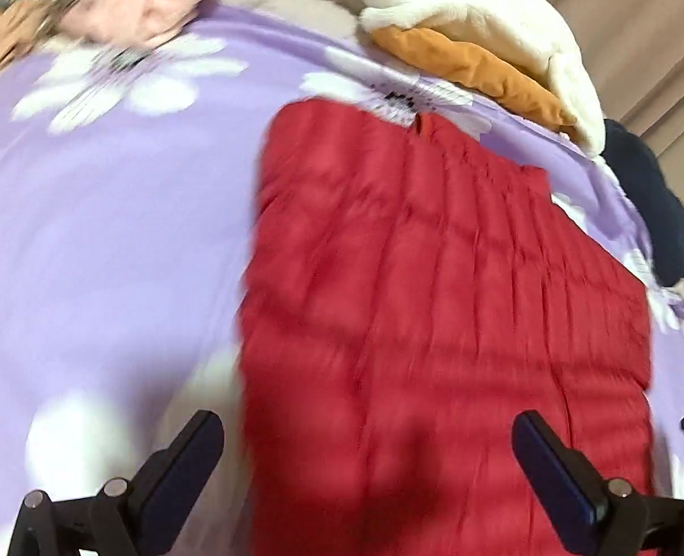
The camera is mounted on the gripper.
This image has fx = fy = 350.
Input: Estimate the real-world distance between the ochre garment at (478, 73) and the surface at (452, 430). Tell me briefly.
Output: About 16.3 inches apart.
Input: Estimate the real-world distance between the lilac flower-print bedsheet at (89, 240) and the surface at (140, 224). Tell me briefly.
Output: About 1.4 inches apart.
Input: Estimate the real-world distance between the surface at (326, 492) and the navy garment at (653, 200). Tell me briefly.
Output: About 26.7 inches apart.
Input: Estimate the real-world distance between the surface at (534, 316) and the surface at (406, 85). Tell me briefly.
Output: About 12.2 inches apart.
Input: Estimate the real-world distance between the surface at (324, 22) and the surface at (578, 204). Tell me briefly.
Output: About 18.0 inches apart.
